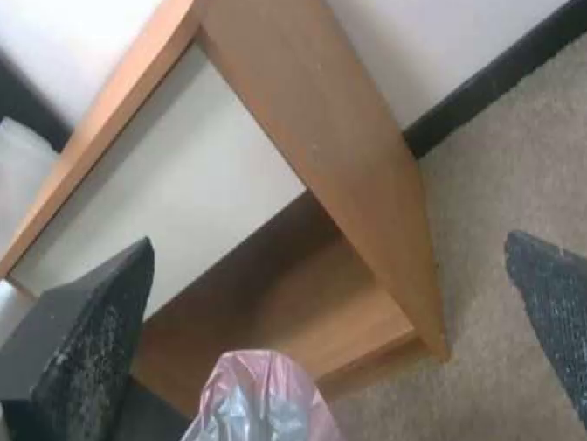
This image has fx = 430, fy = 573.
[INFO] camera range to the spot at column 150, row 135: 15.9 in
[INFO] measured depth of the spot at column 83, row 227: 18.6 in
[INFO] the spot at column 484, row 299–the spot at column 129, row 201 distance: 17.9 in
[INFO] camera range to the spot at column 129, row 201: 17.7 in
[INFO] the spot at column 211, row 289 observed depth: 32.2 in
[INFO] range to the spot at column 484, row 299: 22.2 in
[INFO] front-most of the spot at column 504, row 113, the spot at column 294, row 45: the spot at column 294, row 45
